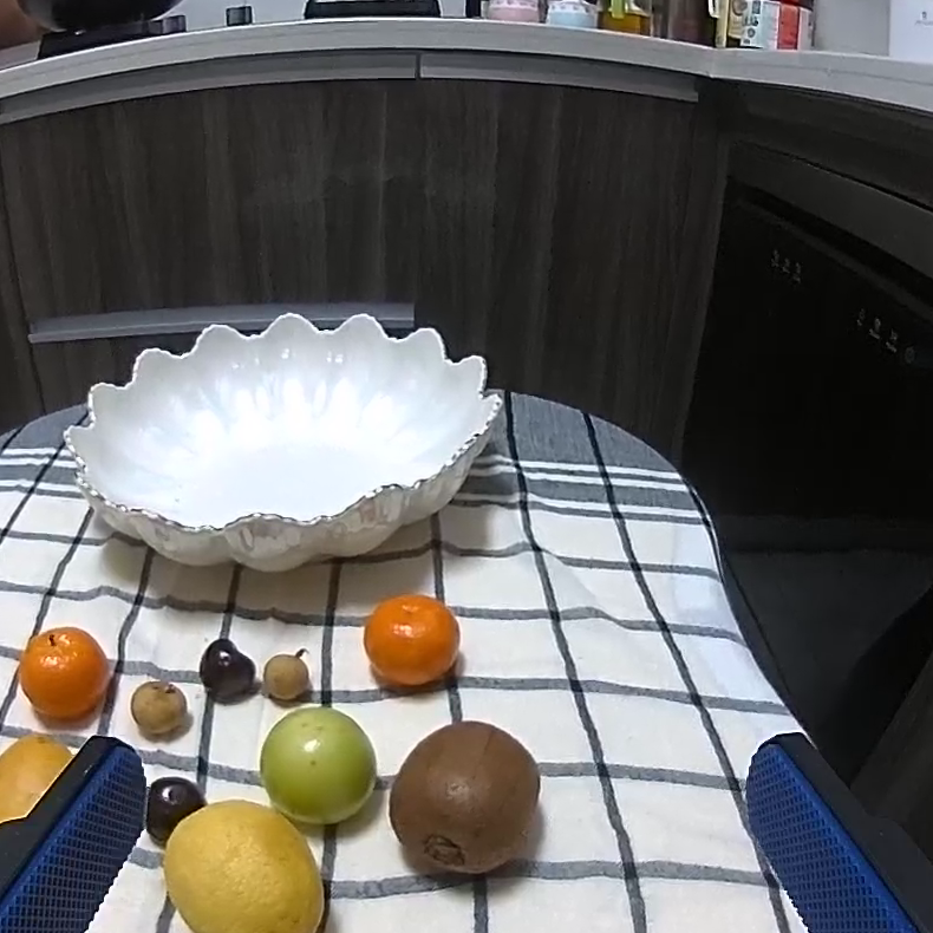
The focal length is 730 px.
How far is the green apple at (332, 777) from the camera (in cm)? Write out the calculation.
True size ≈ 5.0 cm
Edge pixels: (271, 726), (365, 806)
Apparent size = sqrt((365 - 271)^2 + (806 - 726)^2) = 123 px
Depth = focal length * true size / apparent size = 730 * 5.0 / 123 = 29.7 cm
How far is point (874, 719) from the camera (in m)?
0.547
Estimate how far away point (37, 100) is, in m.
0.751
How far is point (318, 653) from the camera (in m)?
0.377
